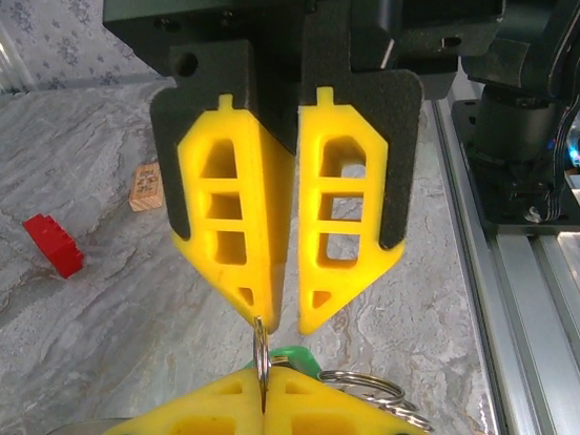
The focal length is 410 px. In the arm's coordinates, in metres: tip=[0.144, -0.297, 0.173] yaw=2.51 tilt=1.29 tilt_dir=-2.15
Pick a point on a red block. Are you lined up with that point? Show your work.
Red block: pixel (53, 240)
Spot straight below the gripper: below the picture
Gap right in the picture ~ -0.200 m
Gap up in the picture ~ 0.213 m
Picture right, in the arm's axes = (cos(yaw), sin(yaw)) = (cos(2.51), sin(2.51)) = (-0.807, 0.590)
Picture up, in the arm's axes = (-sin(yaw), cos(yaw)) = (-0.590, -0.807)
Move = gap right * picture right + gap up * picture up = -0.200 * (-0.807, 0.590) + 0.213 * (-0.590, -0.807) = (0.036, -0.290) m
Goal = tip + move = (0.144, -0.297) + (0.036, -0.290) = (0.180, -0.587) m
Distance to move = sqrt(0.036**2 + (-0.290)**2) = 0.292 m
Lined up (within 0.02 m)? 0.292 >= 0.02, so no
